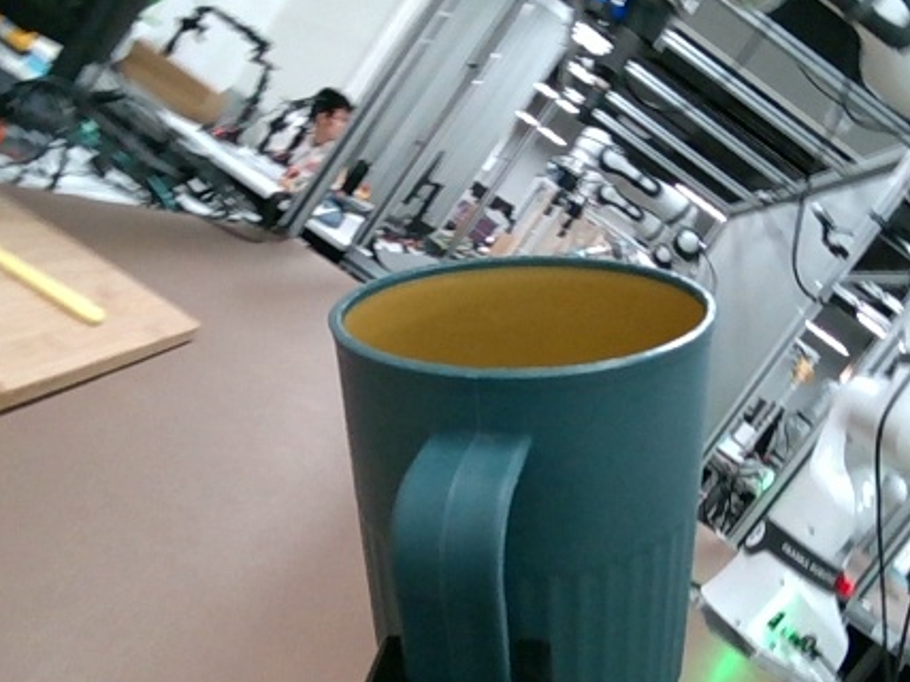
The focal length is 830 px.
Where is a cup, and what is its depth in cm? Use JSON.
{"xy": [523, 395], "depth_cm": 13.5}
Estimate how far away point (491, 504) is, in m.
0.123
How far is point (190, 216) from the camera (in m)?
1.299
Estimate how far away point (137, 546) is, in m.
0.432
